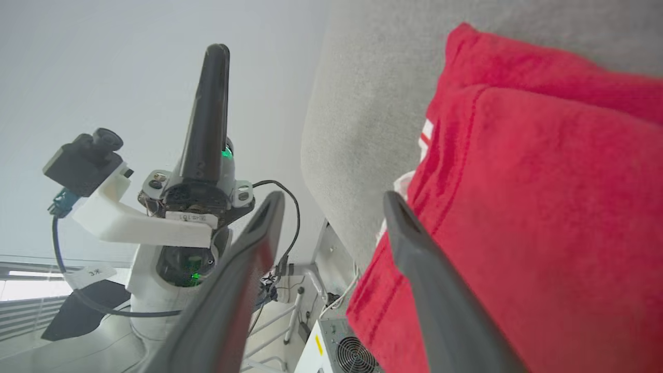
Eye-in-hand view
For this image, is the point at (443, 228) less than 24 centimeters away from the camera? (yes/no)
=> Yes
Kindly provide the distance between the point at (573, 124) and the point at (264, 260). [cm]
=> 12.7 centimeters
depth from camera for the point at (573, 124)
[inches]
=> 3.7 inches
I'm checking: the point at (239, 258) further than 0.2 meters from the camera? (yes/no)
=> No
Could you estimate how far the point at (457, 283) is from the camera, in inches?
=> 2.5 inches
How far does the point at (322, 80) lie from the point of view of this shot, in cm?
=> 39.1 centimeters
